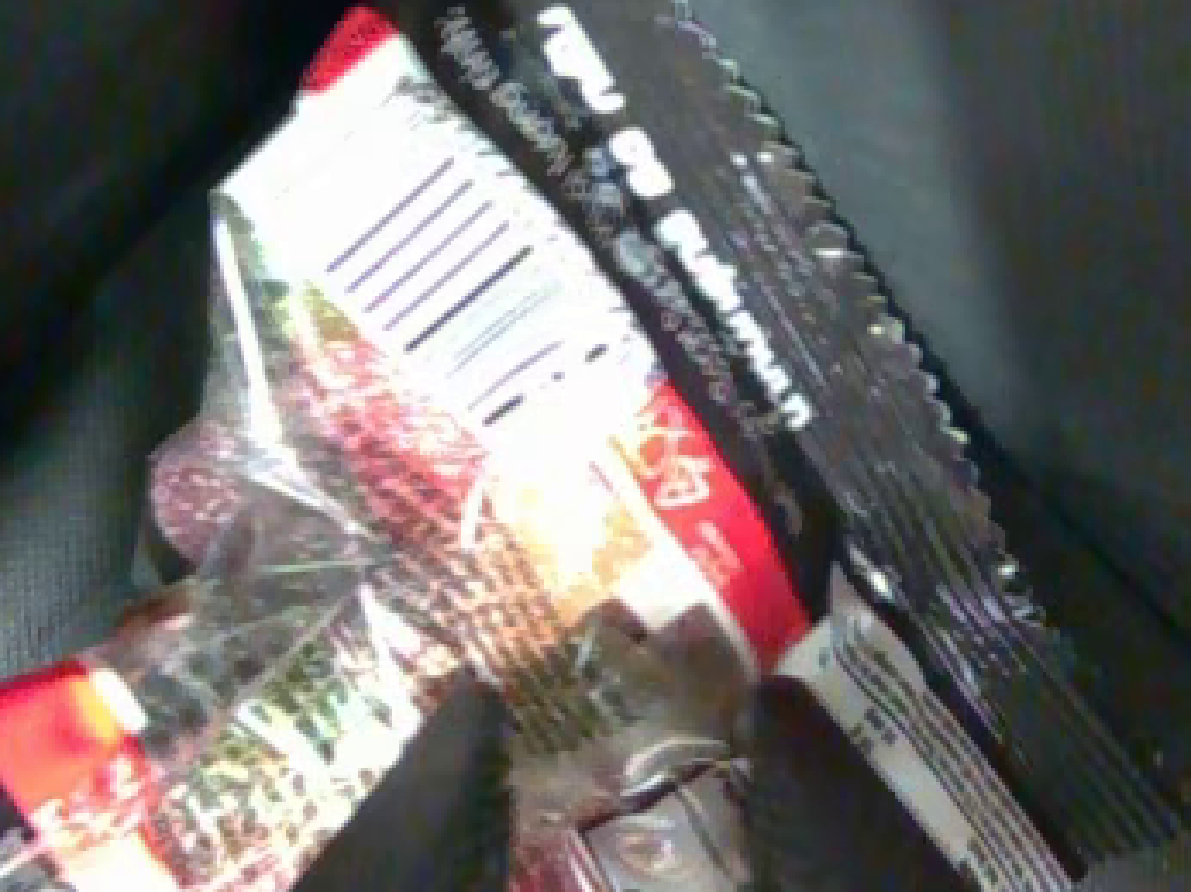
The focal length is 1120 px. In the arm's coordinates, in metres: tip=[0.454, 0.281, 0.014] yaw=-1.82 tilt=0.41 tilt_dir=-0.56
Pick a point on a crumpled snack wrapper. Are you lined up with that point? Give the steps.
Crumpled snack wrapper: at (549, 645)
Where the gripper would land: (607, 770)
Gap right in the image ≈ -0.005 m
Gap up in the image ≈ 0.011 m
Image right, in the arm's axes = (cos(yaw), sin(yaw)) = (cos(-1.82), sin(-1.82)) = (-0.247, -0.969)
Image up, in the arm's axes = (-sin(yaw), cos(yaw)) = (0.969, -0.247)
Move = gap right · image right + gap up · image up = -0.005 · (-0.247, -0.969) + 0.011 · (0.969, -0.247) = (0.012, 0.002) m
New position = tip + move = (0.454, 0.281) + (0.012, 0.002) = (0.466, 0.283) m
Length of the move = √(0.012² + 0.002²) = 0.012 m
Lined up (within 0.02 m)? 0.012 < 0.02, so yes
